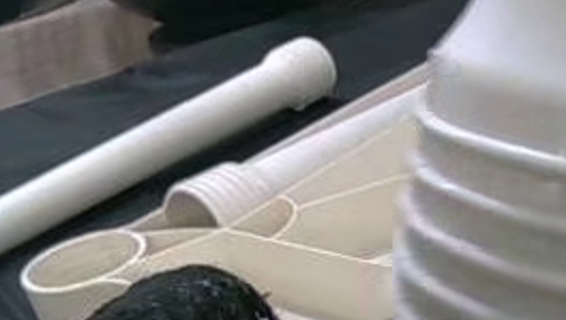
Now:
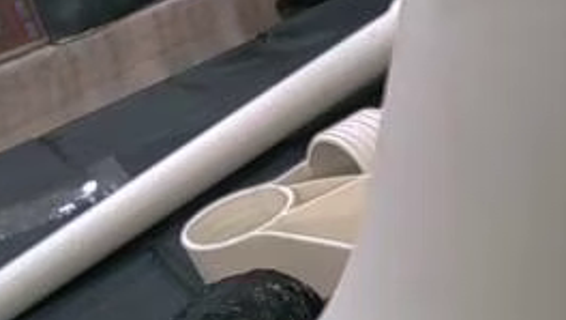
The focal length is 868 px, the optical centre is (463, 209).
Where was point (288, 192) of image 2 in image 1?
[140, 239]
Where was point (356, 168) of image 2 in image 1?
[213, 222]
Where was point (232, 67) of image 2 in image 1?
[95, 100]
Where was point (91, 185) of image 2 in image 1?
out of view
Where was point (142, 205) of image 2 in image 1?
out of view
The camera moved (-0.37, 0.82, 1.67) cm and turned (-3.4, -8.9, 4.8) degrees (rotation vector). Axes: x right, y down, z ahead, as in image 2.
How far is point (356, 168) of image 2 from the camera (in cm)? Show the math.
In image 1: (213, 222)
Lens distortion: small
With the camera's turn undone = (213, 222) rotated by (3.4, 8.9, -4.8) degrees = (353, 186)
Parallax in y = 186 - 168 = 18 px
Pixels from centre = 186 - 209 = -23 px
Depth = (focal length × move down - pixels from centre × move ahead) / parallax = (868 × 0.82 - (-23) × 1.67) / 18 = (711.76 - (-38.41)) / 18 = 750.17 / 18 = 41.7 cm
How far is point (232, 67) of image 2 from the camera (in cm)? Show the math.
In image 1: (95, 100)
Lens distortion: small
With the camera's turn undone = (95, 100) rotated by (3.4, 8.9, -4.8) degrees = (234, 79)
Parallax in y = 79 - 67 = 12 px
Pixels from centre = 79 - 209 = -130 px
Depth = (focal length × move down - pixels from centre × move ahead) / parallax = (868 × 0.82 - (-130) × 1.67) / 12 = (711.76 - (-217.1)) / 12 = 928.86 / 12 = 77.4 cm
